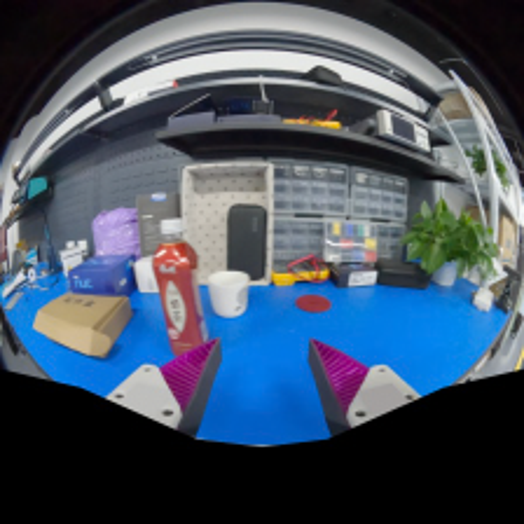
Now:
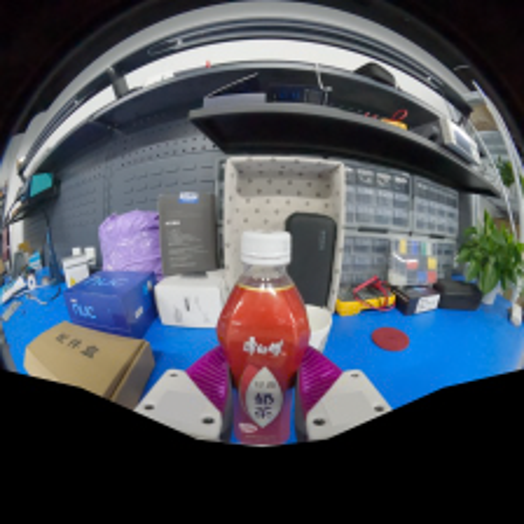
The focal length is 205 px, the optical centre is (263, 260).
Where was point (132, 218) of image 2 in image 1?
[117, 214]
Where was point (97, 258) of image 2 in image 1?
[89, 248]
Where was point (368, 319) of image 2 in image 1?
[303, 290]
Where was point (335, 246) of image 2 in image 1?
[266, 229]
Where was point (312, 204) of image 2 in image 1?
[252, 197]
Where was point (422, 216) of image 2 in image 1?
[361, 202]
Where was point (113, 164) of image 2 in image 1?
[101, 168]
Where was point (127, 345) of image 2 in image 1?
[114, 299]
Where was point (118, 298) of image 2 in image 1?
[108, 270]
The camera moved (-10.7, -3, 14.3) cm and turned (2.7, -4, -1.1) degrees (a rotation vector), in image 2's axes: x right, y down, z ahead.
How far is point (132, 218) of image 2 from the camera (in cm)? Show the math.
Same point in image 1: (117, 214)
Lens distortion: too large to triangulate
Depth by eye ≈ 45.2 cm
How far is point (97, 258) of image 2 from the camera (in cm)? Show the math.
Same point in image 1: (89, 248)
Lens distortion: too large to triangulate
Depth by eye ≈ 75.3 cm
